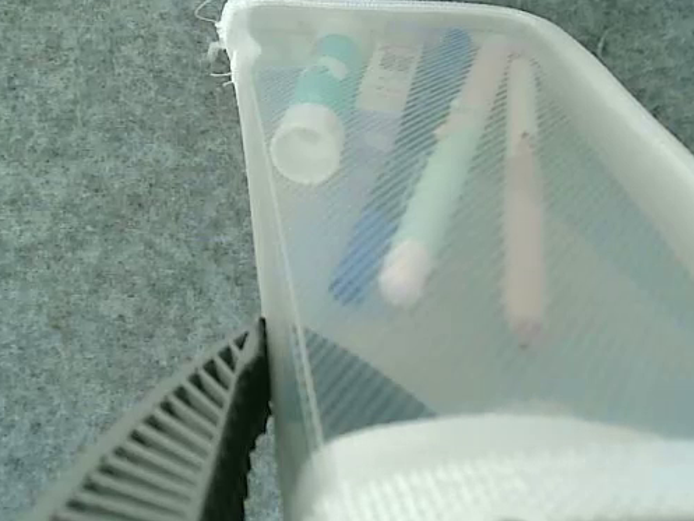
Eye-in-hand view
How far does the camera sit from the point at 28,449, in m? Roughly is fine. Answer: ~0.23 m
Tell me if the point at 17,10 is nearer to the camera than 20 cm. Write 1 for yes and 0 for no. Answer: 0
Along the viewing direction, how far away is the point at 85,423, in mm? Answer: ~234 mm
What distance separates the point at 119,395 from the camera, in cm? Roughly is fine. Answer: ~24 cm
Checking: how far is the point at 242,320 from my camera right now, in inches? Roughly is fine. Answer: ~9 in
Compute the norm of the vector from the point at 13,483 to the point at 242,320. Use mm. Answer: ~103 mm
